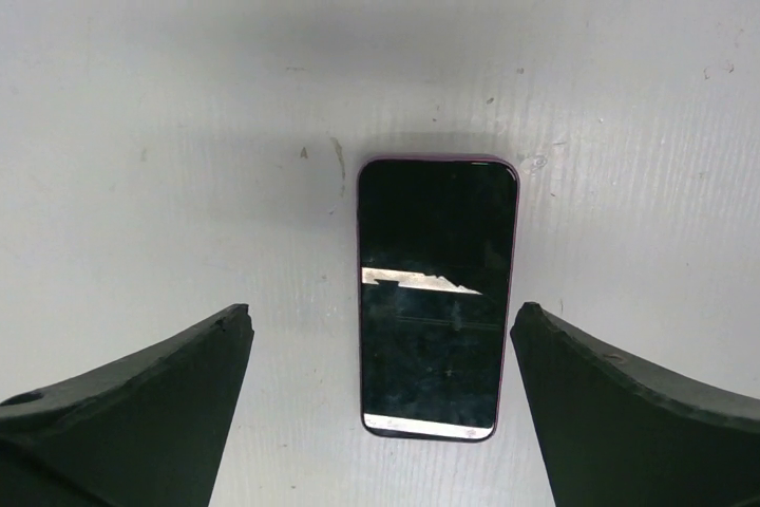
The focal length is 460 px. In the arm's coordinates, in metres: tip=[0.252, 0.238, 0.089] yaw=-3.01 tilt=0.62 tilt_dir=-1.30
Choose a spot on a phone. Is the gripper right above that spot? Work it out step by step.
Phone: at (435, 203)
Spot straight below the gripper: (400, 257)
Error right in the image ≈ 0.016 m
Error up in the image ≈ 0.025 m
Image right, in the arm's axes = (cos(yaw), sin(yaw)) = (cos(-3.01), sin(-3.01)) = (-0.991, -0.131)
Image up, in the arm's axes = (-sin(yaw), cos(yaw)) = (0.131, -0.991)
Move = error right × image right + error up × image up = 0.016 × (-0.991, -0.131) + 0.025 × (0.131, -0.991) = (-0.013, -0.027) m
Target = tip + move = (0.252, 0.238) + (-0.013, -0.027) = (0.239, 0.211) m
Distance to move = √((-0.013)² + (-0.027)²) = 0.030 m
Lined up (within 0.02 m)? 0.030 ≥ 0.02, so no
